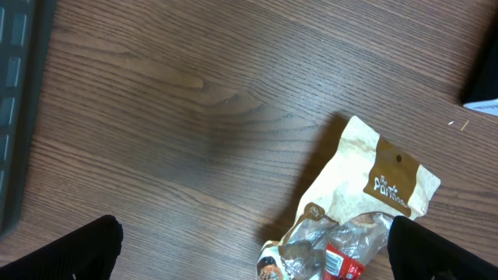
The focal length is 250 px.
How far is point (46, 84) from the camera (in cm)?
27.2
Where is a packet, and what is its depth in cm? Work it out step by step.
Position in the image: (372, 186)
Edges: (303, 195), (381, 248)
Size in pixels = √((381 − 303)² + (248 − 195)²) = 94 px
Physical size ≈ 10.4 cm
Distance from the camera = focal length × physical size / size in pixels = 250 × 10.4 / 94 = 27.7 cm
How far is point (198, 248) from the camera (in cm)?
31.4
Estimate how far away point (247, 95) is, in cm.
27.6
